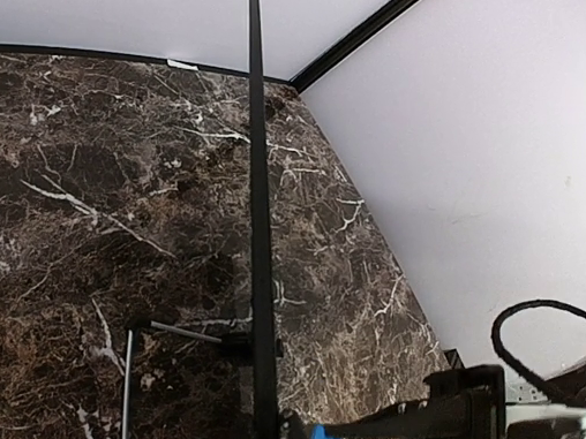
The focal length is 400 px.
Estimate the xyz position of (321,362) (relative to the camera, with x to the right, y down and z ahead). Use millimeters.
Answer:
(37, 178, 473)

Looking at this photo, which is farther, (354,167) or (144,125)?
(354,167)

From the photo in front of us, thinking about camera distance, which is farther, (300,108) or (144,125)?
(300,108)

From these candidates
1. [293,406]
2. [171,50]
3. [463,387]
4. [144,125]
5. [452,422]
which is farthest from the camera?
[171,50]

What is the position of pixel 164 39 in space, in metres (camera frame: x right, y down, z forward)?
(-0.186, -0.266, 0.520)

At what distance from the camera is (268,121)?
67.6 cm

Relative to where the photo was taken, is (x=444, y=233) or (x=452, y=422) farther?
(x=444, y=233)

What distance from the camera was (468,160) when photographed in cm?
76.2

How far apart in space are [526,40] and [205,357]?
0.800m

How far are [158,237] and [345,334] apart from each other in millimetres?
300

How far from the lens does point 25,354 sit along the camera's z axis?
230mm

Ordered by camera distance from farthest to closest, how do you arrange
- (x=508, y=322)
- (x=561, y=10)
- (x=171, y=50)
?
(x=508, y=322), (x=561, y=10), (x=171, y=50)

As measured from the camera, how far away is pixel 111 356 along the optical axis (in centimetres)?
28.3

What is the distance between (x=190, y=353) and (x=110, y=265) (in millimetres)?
109

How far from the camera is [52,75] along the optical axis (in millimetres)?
362

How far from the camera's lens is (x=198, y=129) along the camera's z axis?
1.696 feet

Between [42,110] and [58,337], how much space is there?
0.230m

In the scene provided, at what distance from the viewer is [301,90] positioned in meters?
0.912

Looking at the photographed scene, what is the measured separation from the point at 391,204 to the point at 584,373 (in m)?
0.647

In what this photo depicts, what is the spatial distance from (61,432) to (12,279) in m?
0.122

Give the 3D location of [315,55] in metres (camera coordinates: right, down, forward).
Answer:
(0.055, -0.369, 0.843)

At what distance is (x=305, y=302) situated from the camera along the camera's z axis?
509 millimetres

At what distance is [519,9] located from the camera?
64.4 cm
